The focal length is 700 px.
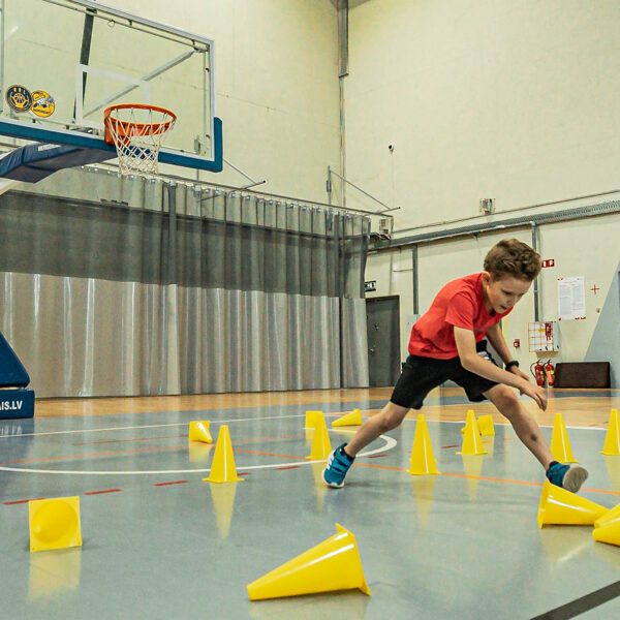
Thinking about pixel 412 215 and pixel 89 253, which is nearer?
pixel 89 253

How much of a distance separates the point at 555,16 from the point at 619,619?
15.3 metres

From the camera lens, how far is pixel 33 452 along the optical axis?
16.6ft

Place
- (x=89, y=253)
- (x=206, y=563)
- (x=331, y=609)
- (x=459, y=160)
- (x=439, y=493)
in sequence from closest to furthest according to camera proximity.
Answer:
(x=331, y=609), (x=206, y=563), (x=439, y=493), (x=89, y=253), (x=459, y=160)

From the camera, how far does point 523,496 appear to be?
3.25 meters

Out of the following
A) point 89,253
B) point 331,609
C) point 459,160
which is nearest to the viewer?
point 331,609

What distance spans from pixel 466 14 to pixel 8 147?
10456 millimetres

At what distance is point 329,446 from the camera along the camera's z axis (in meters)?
4.72

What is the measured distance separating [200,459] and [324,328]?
12.1m

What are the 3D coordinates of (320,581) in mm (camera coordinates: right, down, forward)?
(30, 743, 1916)

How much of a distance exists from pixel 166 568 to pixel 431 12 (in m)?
17.0

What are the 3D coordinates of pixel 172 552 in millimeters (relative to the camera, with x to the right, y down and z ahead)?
(-459, 806, 2326)

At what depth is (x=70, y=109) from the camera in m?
6.65

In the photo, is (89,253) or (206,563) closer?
(206,563)

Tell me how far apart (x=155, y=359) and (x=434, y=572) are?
12526 millimetres

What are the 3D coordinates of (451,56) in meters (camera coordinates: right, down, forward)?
(3.31, -5.95, 16.39)

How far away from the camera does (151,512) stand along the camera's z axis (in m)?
2.98

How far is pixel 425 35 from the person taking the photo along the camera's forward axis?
16922mm

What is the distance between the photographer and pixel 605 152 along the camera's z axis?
13.8 m

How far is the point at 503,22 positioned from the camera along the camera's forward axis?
15.4 meters

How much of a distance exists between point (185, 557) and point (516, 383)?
5.20ft

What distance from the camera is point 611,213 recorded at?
13.6 meters

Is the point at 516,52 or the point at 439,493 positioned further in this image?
the point at 516,52
